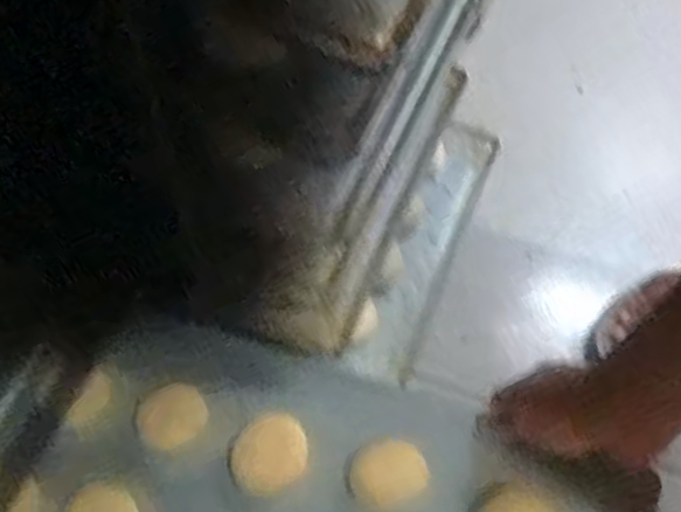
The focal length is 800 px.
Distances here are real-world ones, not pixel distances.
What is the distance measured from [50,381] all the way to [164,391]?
0.075 metres

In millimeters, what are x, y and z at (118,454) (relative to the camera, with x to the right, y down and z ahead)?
(-148, 132, 533)

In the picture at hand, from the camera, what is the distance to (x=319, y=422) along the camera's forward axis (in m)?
0.570

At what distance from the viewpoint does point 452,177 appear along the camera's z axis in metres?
0.788

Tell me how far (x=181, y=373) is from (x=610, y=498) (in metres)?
0.300

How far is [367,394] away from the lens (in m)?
0.592

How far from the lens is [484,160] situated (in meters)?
0.799

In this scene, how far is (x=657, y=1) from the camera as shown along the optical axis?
39.75 inches

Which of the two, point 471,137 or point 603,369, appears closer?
point 603,369

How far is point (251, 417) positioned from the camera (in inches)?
22.23

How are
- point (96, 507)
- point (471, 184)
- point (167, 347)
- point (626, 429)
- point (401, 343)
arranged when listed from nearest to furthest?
point (626, 429)
point (96, 507)
point (167, 347)
point (401, 343)
point (471, 184)

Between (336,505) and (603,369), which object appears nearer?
(603,369)

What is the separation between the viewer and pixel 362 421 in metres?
0.577

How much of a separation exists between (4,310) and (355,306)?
0.265 metres

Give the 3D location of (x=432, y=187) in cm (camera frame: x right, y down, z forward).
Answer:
(9.0, -6.6, 78.2)

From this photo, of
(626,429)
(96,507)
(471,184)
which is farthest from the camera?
(471,184)

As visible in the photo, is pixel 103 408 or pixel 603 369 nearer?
pixel 603 369

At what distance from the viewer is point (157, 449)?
0.540m

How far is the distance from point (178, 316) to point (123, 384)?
63 millimetres

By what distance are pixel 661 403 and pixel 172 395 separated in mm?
321

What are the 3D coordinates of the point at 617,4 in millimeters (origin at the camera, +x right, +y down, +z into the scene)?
(344, -312, 1007)

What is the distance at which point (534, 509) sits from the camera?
0.493 meters

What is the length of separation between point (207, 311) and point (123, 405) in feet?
0.296
